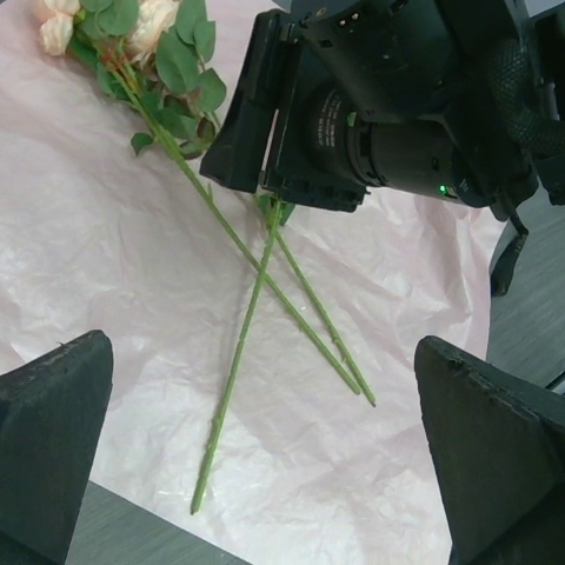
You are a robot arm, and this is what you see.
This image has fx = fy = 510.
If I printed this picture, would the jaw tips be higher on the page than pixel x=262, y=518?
Yes.
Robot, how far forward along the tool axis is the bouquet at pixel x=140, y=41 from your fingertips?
35.3 cm.
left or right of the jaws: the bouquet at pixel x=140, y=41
Left.
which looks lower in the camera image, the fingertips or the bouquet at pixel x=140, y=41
The fingertips.
